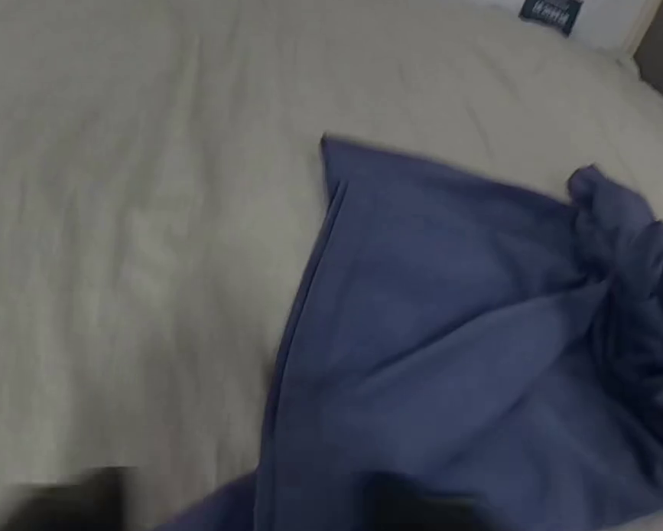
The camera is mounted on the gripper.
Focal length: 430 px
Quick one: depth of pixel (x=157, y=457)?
15.0 cm.
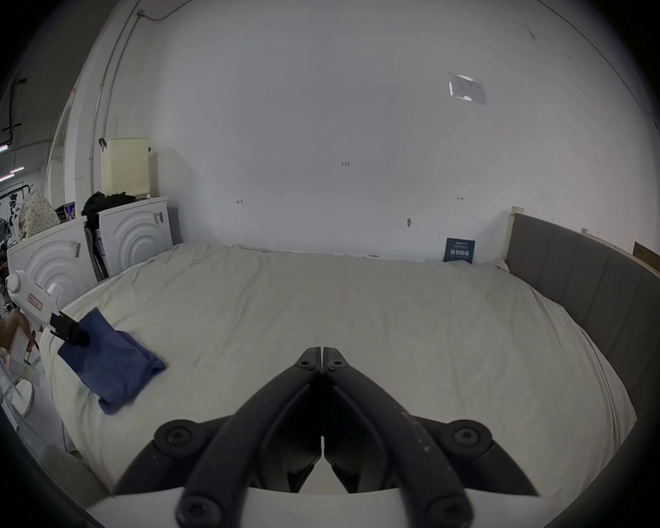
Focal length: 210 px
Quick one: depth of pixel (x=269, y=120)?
94.3 cm.
